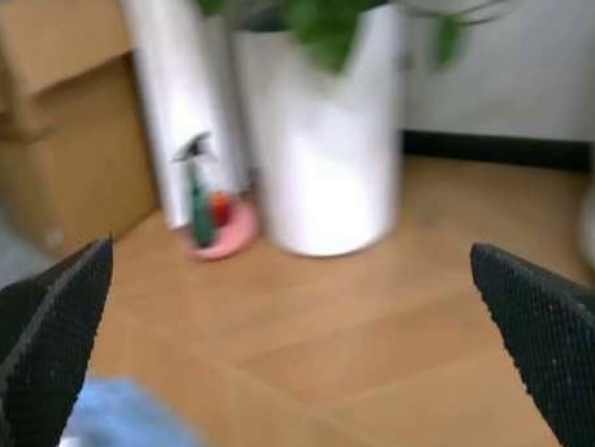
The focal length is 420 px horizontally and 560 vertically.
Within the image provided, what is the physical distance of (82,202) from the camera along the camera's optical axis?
112.7 cm

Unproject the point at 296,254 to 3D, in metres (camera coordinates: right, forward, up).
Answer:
(-0.005, 1.065, -0.058)

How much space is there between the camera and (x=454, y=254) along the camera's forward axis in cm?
98.4

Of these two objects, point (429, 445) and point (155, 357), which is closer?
point (429, 445)

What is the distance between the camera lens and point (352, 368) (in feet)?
2.559

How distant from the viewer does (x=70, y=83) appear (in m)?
1.055

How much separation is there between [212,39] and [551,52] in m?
0.852

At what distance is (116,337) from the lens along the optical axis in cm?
92.2

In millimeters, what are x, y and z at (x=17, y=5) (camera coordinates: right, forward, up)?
(-665, 928, 390)

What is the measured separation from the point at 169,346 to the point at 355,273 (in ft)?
1.433

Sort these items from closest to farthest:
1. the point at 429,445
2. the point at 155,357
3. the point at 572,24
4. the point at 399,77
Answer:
1. the point at 429,445
2. the point at 155,357
3. the point at 572,24
4. the point at 399,77

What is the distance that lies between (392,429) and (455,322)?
237 millimetres

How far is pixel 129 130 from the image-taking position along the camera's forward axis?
1222 millimetres

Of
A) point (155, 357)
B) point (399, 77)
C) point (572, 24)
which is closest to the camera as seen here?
point (155, 357)

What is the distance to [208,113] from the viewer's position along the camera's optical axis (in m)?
1.141

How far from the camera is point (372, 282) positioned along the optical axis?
95.0cm

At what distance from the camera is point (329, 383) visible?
0.759 meters

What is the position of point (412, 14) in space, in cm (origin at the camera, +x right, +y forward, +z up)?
(32.2, 125.1, 44.4)

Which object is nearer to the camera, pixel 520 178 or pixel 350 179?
pixel 350 179

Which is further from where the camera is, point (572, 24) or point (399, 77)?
point (399, 77)

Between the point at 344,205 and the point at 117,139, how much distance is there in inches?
27.24

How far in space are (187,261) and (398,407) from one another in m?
0.627

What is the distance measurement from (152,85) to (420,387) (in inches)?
34.05
